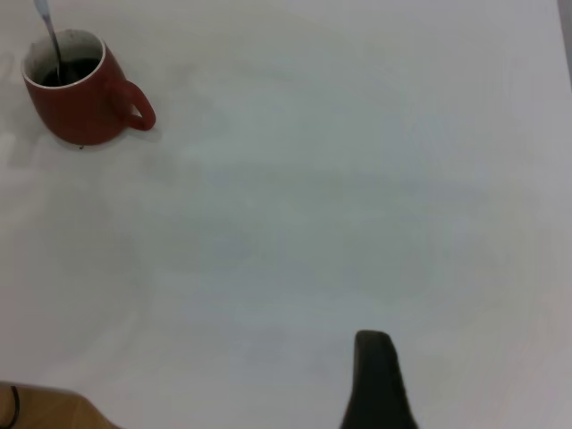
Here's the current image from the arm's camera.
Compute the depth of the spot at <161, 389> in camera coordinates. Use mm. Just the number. 453
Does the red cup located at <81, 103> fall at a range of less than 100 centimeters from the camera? Yes.
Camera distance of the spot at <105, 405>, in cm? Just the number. 44.7
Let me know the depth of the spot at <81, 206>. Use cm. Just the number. 53.9
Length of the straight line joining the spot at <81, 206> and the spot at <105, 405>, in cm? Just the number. 19.6
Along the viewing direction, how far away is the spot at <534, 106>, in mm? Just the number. 591
